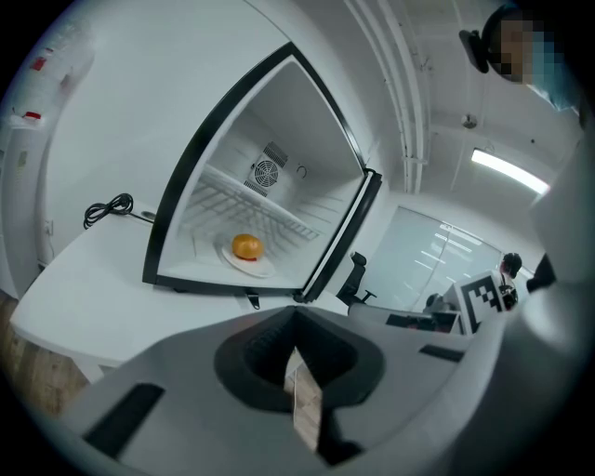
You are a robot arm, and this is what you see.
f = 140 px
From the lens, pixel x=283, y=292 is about 0.383 meters away.
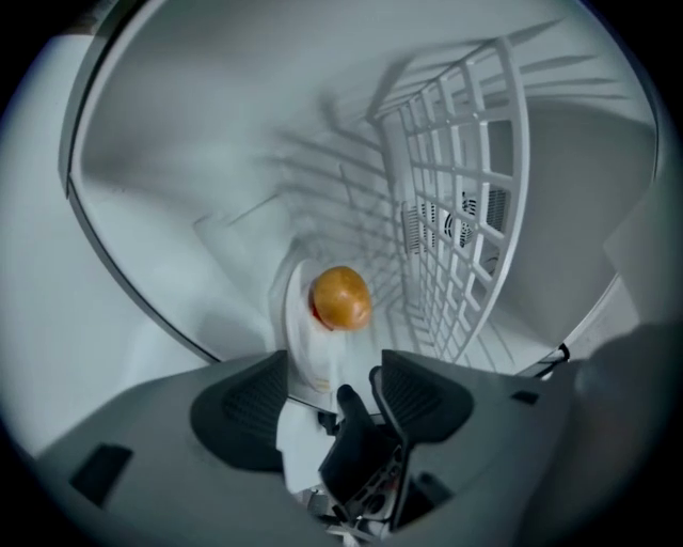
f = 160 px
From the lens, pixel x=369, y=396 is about 0.232 meters away.
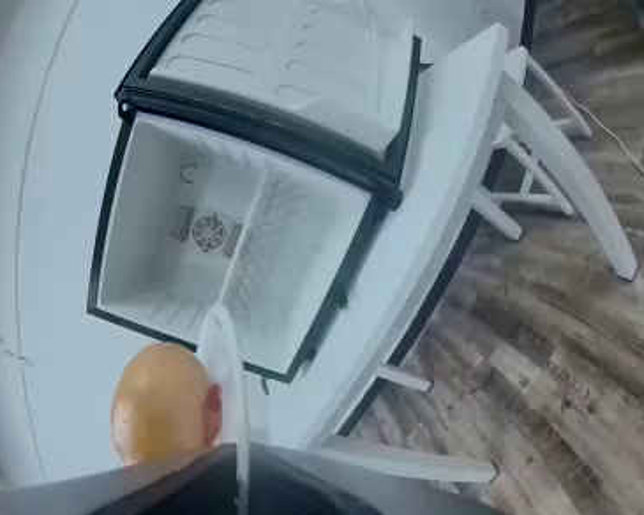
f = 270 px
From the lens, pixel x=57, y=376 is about 0.987 meters away.
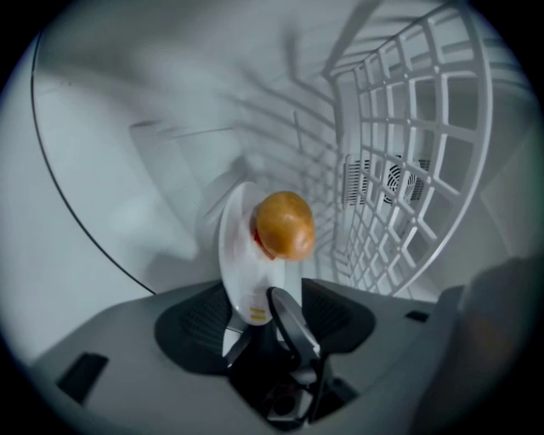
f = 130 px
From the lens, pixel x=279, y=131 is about 0.169 meters away.
